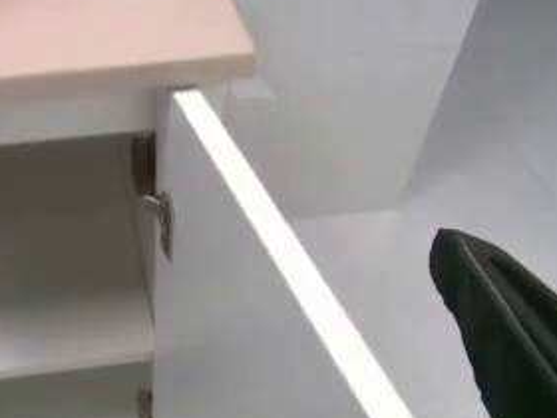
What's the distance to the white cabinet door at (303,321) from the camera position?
29.5 centimetres
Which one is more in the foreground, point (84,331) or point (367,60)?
point (84,331)
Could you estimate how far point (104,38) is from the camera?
39.0 centimetres
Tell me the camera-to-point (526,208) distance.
148.0 centimetres
